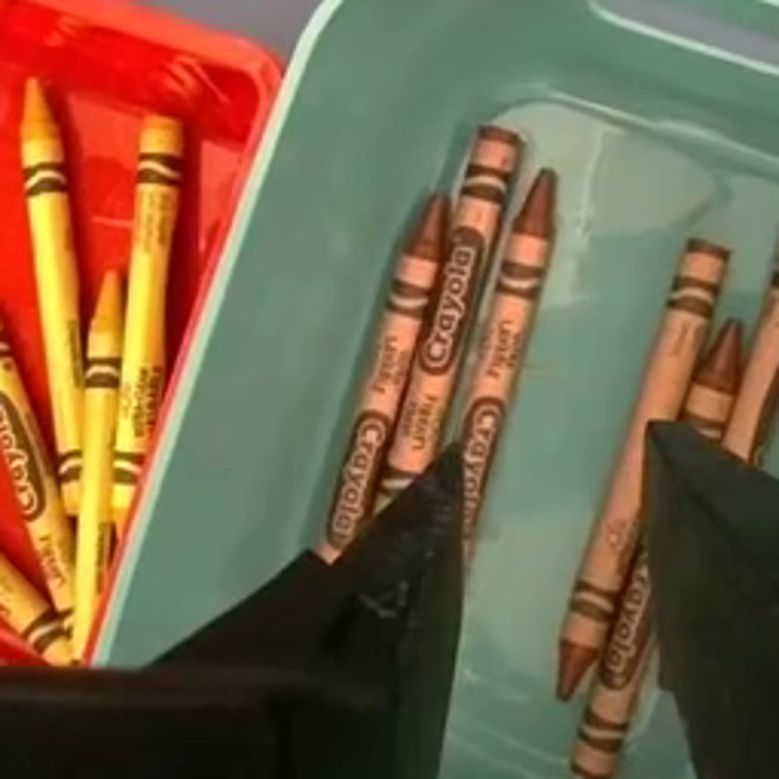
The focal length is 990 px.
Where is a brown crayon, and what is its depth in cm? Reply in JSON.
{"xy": [704, 267], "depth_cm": 18.0}
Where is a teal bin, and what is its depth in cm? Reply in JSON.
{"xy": [722, 105], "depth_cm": 17.3}
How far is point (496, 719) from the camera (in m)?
0.194
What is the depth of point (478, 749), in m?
0.193
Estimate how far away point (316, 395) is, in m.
0.193
